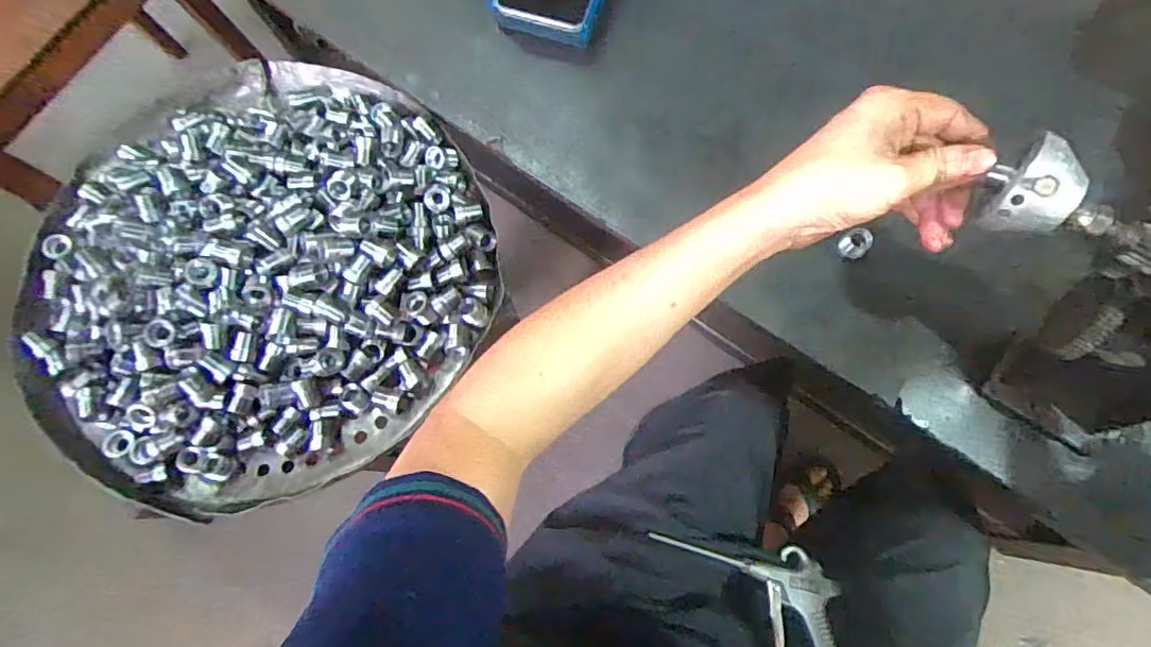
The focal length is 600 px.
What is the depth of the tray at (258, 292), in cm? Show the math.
Endpoints: (17, 295), (506, 295)
Real span: about 40.1 cm
Span in the image = 506 - 17 = 489 px
Distance from the camera = focal length * real span / span in the image = 600 * 40.1 / 489 = 49.2 cm
